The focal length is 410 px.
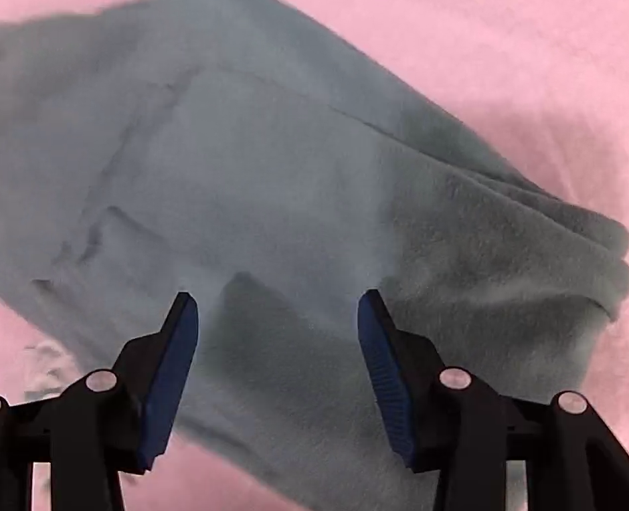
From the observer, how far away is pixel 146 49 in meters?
0.173

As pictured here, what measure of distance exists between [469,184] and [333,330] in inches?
2.90

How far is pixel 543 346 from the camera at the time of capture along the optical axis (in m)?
0.132

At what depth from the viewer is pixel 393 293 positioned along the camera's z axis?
0.147 meters

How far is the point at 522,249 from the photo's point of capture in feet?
0.452

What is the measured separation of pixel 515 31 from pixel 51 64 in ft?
0.823

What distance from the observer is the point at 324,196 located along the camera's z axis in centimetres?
15.7

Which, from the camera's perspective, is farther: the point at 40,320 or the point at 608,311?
the point at 40,320

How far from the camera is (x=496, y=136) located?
0.515 feet

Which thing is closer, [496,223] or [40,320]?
[496,223]

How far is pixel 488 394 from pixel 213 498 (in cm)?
12.5

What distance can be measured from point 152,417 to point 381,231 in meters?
0.104

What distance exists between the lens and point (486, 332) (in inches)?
5.39

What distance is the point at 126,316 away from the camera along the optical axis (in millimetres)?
160

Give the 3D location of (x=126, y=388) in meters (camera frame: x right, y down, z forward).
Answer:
(-0.037, 0.028, 0.075)

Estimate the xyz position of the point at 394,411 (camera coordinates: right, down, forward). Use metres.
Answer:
(0.018, 0.035, 0.085)

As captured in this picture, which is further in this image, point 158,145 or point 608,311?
point 158,145

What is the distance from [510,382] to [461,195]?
0.235ft

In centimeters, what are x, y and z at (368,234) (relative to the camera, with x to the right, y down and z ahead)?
(2.0, -0.8, 15.2)

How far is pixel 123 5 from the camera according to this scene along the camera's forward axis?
0.178m

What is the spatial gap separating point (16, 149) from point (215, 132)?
0.408 feet
